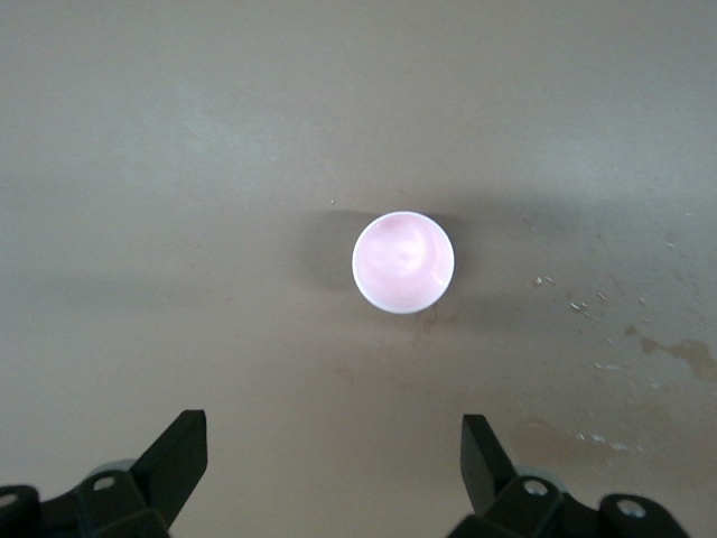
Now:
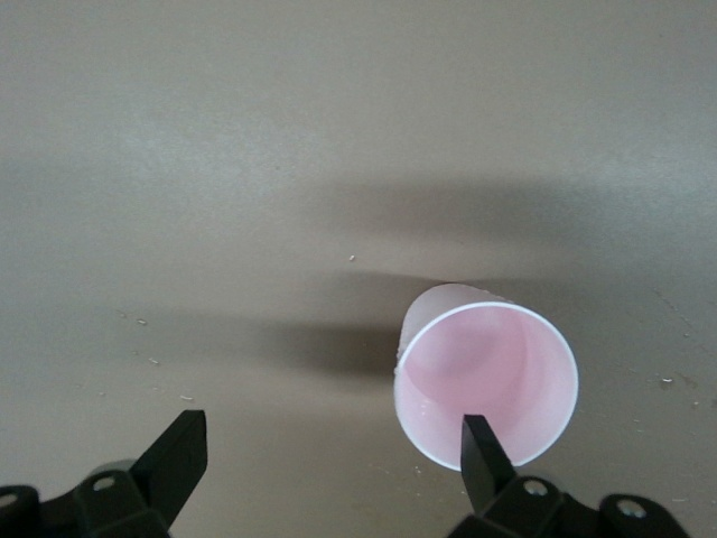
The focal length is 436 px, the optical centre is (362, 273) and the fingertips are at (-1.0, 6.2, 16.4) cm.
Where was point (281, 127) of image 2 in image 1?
[276, 118]
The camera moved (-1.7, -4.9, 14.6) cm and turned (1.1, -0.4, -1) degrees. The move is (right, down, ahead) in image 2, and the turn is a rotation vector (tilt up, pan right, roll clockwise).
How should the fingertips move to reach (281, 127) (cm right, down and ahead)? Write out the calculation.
Match in image 1: (276, 118)
Lens distortion: small
With the camera's turn undone = (276, 118) rotated by (-1.1, 0.4, 1) degrees = (282, 126)
Parallax in x = 282 - 281 = 1 px, too small to triangulate
Depth by eye ≈ 23.8 cm
Right of the camera = (x - centre x) · depth / focal length = (281 - 362) · 23.8 / 436 = -4.4 cm
Down from the camera = (y - centre y) · depth / focal length = (127 - 273) · 23.8 / 436 = -8.0 cm
From the fingertips = (right, down, depth) - fingertips = (-4.4, -8.0, 23.8) - (-1.0, 6.2, 16.4) = (-3.4, -14.2, 7.4) cm
Is that point where the fingertips would close? no
